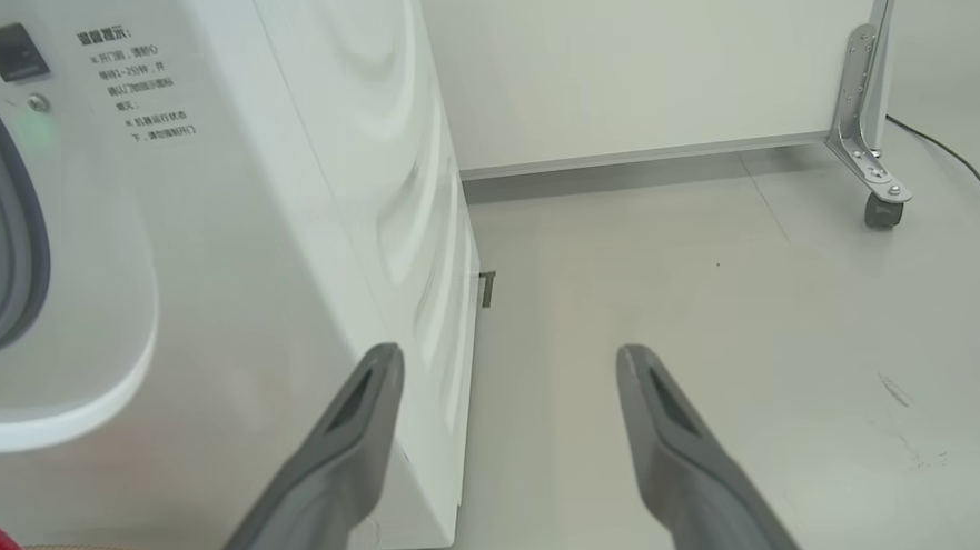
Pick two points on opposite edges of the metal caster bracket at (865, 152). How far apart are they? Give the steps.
Real size ≈ 25.3 cm
Endpoints: (845, 58), (881, 227)
Size in pixels = √((881 - 845)² + (227 - 58)²) = 173 px
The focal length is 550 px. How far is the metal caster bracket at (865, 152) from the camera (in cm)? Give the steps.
Distance = focal length × real size / size in pixels = 550 × 25.3 / 173 = 80.4 cm
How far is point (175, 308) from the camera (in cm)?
30.2
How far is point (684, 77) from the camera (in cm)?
79.8
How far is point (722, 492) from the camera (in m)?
0.077
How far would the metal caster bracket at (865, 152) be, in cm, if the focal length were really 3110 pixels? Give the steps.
Distance = focal length × real size / size in pixels = 3110 × 25.3 / 173 = 454.8 cm
